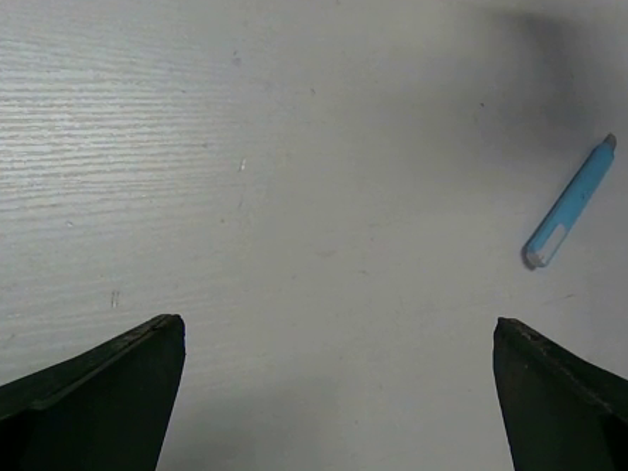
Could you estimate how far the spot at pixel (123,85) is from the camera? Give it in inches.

9.6 in

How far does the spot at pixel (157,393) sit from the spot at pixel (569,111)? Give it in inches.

14.2 in

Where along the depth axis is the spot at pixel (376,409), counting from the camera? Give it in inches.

11.6 in

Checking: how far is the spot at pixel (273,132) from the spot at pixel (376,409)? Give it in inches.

6.1 in

